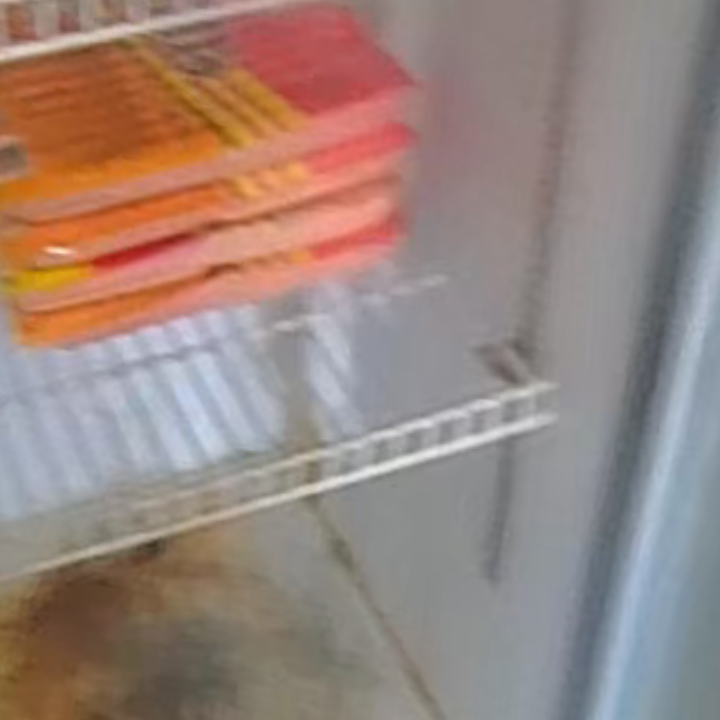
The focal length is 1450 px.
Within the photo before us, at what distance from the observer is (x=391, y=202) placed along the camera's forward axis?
0.94 meters

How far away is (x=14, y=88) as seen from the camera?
0.86m

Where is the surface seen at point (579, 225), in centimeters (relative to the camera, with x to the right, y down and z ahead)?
(12.6, -7.8, 85.3)

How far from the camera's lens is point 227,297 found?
0.93m

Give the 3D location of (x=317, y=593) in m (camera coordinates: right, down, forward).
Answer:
(-0.040, 0.207, 1.320)

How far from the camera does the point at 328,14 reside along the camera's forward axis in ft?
2.97

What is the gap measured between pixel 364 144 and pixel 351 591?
1.833ft

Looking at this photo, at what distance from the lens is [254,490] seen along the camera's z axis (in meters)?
0.82

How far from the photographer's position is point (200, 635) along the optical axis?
1.29 metres

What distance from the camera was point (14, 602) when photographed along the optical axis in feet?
4.27

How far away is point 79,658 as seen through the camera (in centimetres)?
126.8

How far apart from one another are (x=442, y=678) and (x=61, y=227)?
0.55 metres

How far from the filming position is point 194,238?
2.887 feet

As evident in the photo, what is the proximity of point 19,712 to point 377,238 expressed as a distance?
1.784ft

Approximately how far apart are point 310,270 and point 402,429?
16.0 cm

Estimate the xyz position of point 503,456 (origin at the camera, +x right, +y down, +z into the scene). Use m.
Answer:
(0.097, 0.065, 1.023)

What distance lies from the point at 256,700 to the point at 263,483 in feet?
1.58
